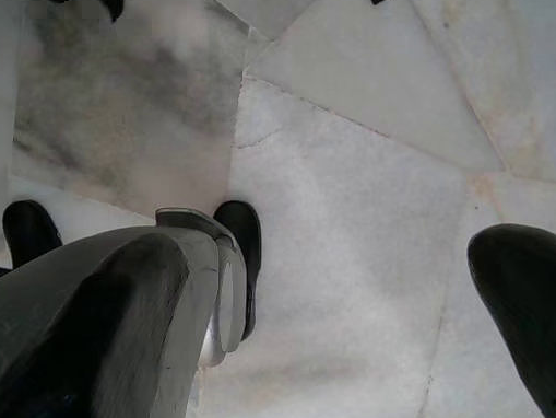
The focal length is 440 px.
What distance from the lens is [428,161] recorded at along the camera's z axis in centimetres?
59.5

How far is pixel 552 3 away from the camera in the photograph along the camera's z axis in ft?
1.903

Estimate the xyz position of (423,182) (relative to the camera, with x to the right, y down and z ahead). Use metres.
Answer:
(0.191, -0.035, 0.598)

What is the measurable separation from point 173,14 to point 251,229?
11.43 inches

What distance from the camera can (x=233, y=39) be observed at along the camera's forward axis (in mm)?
570

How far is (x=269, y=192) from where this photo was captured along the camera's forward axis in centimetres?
59.2

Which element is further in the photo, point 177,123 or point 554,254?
point 177,123

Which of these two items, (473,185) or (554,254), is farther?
(473,185)

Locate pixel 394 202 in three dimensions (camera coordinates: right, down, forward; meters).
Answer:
(0.154, -0.008, 0.599)

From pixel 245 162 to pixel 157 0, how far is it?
231 mm

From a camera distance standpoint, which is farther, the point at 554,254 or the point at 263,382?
the point at 263,382

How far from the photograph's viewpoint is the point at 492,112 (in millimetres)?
592

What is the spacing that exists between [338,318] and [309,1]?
0.415 metres

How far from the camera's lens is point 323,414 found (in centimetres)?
62.9

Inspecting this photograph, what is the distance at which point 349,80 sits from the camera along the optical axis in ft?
1.901

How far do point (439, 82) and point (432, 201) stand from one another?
153mm

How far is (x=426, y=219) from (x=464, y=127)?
0.127 meters

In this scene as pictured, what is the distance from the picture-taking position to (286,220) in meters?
0.598

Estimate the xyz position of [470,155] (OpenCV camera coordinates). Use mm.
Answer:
(251, -69, 596)

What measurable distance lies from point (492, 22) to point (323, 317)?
43.6 centimetres

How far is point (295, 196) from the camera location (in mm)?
594
